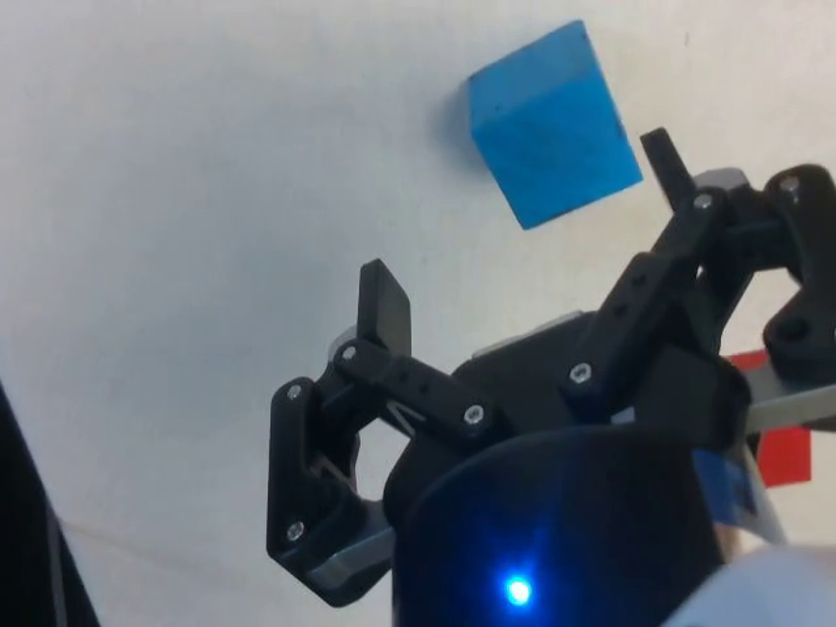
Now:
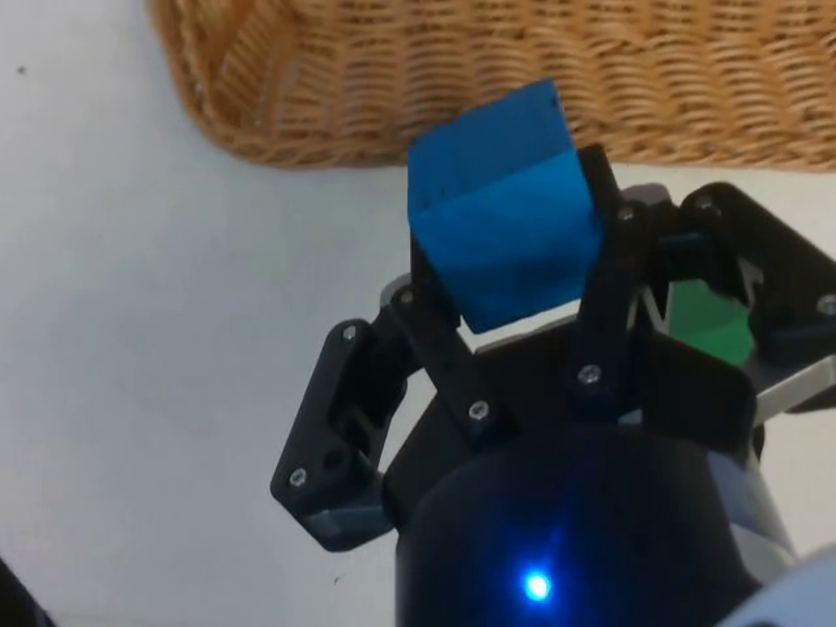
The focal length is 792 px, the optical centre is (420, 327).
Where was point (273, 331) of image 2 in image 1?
[454, 151]
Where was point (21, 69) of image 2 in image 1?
out of view
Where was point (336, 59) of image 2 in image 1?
out of view
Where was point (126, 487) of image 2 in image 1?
[202, 343]
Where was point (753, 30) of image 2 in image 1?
out of view
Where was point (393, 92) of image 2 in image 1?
out of view
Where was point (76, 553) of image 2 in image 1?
[113, 423]
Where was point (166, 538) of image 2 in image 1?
[228, 421]
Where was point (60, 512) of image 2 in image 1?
[111, 364]
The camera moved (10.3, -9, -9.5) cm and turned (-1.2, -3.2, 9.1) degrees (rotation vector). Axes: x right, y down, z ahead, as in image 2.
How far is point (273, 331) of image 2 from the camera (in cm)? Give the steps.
Match in image 1: (454, 151)
Lens distortion: small
With the camera's turn undone = (454, 151) rotated by (1.2, 3.2, -9.1) degrees = (469, 126)
Disparity in y = 126 - 331 = -205 px
Pixels from centre = 126 - 327 = -201 px
Depth = (focal length * move down - pixels from centre * move ahead) / disparity = (792 * (-9) - (-201) * (-9.5)) / (-205) = (-7128 - 1909.5) / (-205) = -9037.5 / (-205) = 44.1 cm
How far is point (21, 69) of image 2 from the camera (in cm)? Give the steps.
Match in image 1: out of view, so can't triangulate
Depth ≈ 34.3 cm
